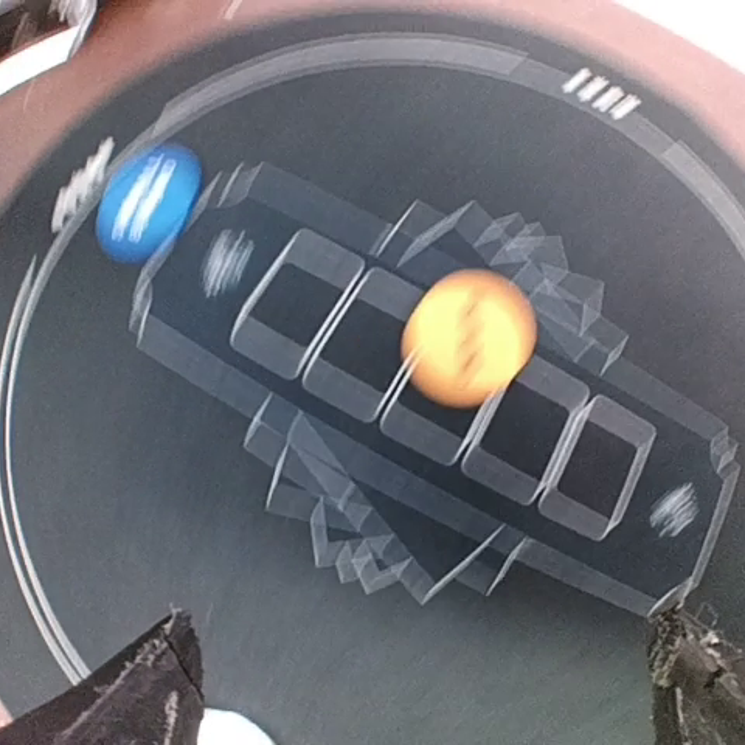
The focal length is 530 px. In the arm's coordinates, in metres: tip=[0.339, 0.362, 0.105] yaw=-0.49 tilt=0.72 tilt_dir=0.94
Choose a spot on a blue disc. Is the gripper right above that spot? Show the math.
Blue disc: at (146, 202)
Where the gripper would land: (394, 593)
Gap right in the picture: about -0.114 m
Gap up in the picture: about 0.161 m
Picture right, in the arm's axes = (cos(yaw), sin(yaw)) = (cos(-0.49), sin(-0.49)) = (0.882, -0.471)
Picture up, in the arm's axes = (-sin(yaw), cos(yaw)) = (0.471, 0.882)
Move = gap right * picture right + gap up * picture up = -0.114 * (0.882, -0.471) + 0.161 * (0.471, 0.882) = (-0.025, 0.196) m
Target = tip + move = (0.339, 0.362) + (-0.025, 0.196) = (0.314, 0.558) m
Distance to move = sqrt((-0.025)^2 + 0.196^2) = 0.198 m
Lined up (within 0.02 m)? 0.198 >= 0.02, so no
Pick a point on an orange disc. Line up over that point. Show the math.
Orange disc: at (467, 339)
Where the gripper would land: (394, 593)
Gap right in the picture: about 0.029 m
Gap up in the picture: about 0.098 m
Picture right, in the arm's axes = (cos(yaw), sin(yaw)) = (cos(-0.49), sin(-0.49)) = (0.882, -0.471)
Picture up, in the arm's axes = (-sin(yaw), cos(yaw)) = (0.471, 0.882)
Move = gap right * picture right + gap up * picture up = 0.029 * (0.882, -0.471) + 0.098 * (0.471, 0.882) = (0.072, 0.073) m
Target = tip + move = (0.339, 0.362) + (0.072, 0.073) = (0.411, 0.435) m
Distance to move = sqrt(0.072^2 + 0.073^2) = 0.103 m
Lined up before the move (within 0.02 m)? 0.103 >= 0.02, so no
